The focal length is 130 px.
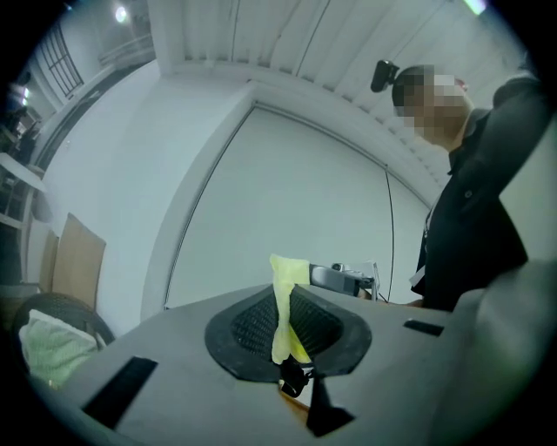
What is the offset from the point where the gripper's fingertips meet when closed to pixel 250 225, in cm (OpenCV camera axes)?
(-19.2, -2.9, 66.9)

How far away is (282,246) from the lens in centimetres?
79.6

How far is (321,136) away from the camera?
117.3 centimetres

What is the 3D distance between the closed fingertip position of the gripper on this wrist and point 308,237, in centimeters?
76.8

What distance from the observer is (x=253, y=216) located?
79.7 centimetres

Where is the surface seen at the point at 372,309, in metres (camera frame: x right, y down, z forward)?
(0.049, 0.048, 0.054)

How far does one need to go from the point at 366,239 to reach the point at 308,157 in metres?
0.851

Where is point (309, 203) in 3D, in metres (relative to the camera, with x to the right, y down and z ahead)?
(0.204, -0.127, 0.923)

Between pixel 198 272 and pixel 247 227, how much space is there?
381mm

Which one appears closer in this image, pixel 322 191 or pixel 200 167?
pixel 200 167

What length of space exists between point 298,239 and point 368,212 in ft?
2.469

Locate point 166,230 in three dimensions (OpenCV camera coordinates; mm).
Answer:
(-546, 45, 513)

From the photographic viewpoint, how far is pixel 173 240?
1.931 ft

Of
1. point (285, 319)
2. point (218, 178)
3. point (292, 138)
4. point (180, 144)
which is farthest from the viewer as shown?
point (292, 138)

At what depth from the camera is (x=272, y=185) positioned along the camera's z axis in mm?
884

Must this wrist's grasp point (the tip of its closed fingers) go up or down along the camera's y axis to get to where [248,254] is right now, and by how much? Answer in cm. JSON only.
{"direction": "down", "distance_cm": 14.2}

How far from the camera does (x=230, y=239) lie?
0.728 m

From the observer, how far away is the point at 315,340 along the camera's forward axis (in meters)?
0.067

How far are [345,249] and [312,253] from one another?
0.905 ft

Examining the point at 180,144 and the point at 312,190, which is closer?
the point at 180,144

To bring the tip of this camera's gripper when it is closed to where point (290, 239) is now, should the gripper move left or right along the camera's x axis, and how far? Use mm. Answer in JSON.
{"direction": "right", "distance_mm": 52}

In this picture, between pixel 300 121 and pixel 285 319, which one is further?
pixel 300 121

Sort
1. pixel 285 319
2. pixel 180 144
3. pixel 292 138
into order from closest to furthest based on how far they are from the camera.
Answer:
pixel 285 319 < pixel 180 144 < pixel 292 138

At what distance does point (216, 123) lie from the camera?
66.9cm

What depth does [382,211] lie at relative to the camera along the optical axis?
1.137m

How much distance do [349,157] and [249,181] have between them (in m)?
1.065

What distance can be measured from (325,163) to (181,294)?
141.2cm
